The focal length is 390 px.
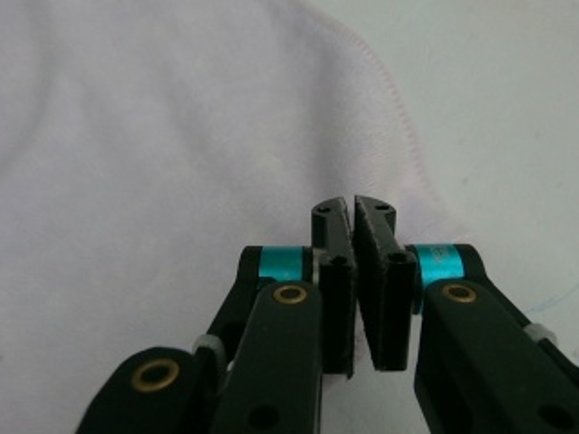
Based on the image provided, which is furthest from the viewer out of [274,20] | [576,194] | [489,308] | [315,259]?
[274,20]

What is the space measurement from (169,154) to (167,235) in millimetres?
37

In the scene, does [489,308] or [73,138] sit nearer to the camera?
[489,308]

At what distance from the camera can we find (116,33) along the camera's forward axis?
20.8 centimetres

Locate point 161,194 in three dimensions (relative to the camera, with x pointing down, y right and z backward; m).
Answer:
(-0.008, -0.048, -0.150)

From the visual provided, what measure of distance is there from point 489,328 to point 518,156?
114 mm

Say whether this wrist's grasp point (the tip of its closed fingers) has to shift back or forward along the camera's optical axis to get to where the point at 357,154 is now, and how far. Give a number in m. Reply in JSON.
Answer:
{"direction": "forward", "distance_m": 0.044}

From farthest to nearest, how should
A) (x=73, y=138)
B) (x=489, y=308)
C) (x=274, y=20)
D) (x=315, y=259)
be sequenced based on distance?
(x=274, y=20) → (x=73, y=138) → (x=315, y=259) → (x=489, y=308)

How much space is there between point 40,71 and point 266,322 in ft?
0.658

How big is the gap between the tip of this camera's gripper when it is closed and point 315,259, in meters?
0.027

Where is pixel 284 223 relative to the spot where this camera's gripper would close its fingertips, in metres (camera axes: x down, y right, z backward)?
(-0.004, -0.016, -0.031)

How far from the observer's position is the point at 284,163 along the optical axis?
0.156 metres

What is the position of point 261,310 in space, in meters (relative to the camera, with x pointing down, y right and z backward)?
(0.016, -0.005, -0.067)

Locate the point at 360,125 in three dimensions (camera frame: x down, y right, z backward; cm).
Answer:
(-3.8, 3.0, -16.3)

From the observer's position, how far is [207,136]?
16.5 cm

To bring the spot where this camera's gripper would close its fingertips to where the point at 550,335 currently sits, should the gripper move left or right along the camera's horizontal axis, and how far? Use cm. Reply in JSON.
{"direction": "right", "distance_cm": 2.8}

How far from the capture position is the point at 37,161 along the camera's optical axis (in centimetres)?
16.6

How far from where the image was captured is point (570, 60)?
172 millimetres

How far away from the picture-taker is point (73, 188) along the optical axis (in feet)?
0.511

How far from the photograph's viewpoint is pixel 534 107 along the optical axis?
16.0 cm

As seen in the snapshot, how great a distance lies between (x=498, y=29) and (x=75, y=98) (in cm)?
20.4

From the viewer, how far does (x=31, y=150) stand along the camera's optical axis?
0.557 feet

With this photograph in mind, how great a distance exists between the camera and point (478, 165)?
149 mm

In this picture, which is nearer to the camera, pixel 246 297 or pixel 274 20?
pixel 246 297

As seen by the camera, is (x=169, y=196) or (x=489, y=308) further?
(x=169, y=196)

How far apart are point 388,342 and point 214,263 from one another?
72mm

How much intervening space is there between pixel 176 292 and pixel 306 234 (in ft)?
0.157
